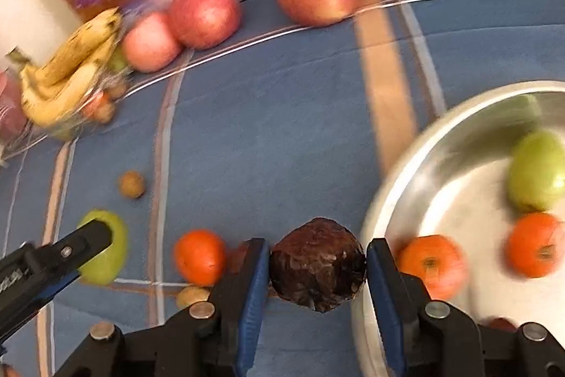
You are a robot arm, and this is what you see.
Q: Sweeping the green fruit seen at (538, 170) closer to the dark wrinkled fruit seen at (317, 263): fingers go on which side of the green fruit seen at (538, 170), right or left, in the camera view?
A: right
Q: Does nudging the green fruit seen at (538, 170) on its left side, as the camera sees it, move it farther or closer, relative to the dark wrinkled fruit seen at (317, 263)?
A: farther
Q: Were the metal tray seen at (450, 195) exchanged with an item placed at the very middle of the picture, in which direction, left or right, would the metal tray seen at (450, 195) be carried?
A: left
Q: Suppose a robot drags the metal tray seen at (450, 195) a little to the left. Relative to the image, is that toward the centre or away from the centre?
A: toward the centre
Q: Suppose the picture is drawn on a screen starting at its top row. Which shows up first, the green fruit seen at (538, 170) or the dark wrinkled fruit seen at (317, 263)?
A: the green fruit
